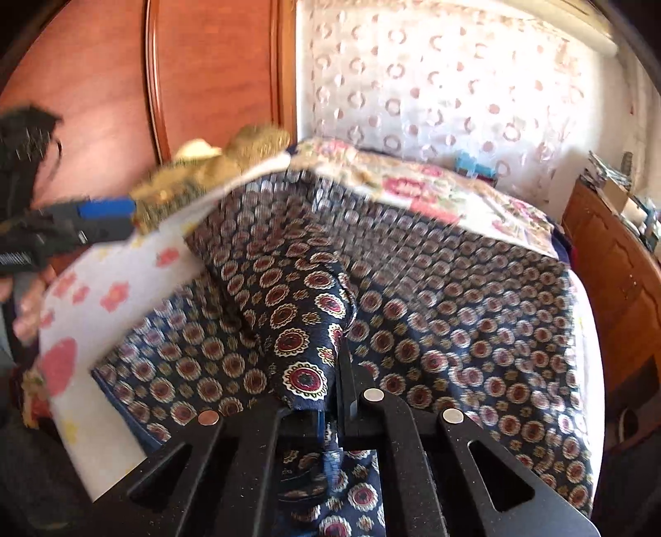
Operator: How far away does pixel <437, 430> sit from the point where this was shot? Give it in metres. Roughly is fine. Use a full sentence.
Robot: The distance from the camera to pixel <437, 430> is 0.06 m.
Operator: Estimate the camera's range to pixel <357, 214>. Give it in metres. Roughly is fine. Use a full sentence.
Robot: The estimated depth of pixel <357, 214> from the camera is 0.26 m.
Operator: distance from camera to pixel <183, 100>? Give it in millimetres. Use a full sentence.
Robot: The estimated depth of pixel <183, 100> from the camera is 666 mm.
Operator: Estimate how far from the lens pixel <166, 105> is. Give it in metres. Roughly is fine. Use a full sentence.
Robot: Pixel <166, 105> appears at a camera distance of 0.61 m.
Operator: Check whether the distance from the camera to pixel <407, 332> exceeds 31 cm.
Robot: no
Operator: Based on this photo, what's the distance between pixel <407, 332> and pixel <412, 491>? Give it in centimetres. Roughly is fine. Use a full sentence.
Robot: The vector from pixel <407, 332> to pixel <412, 491> has a length of 12 cm.
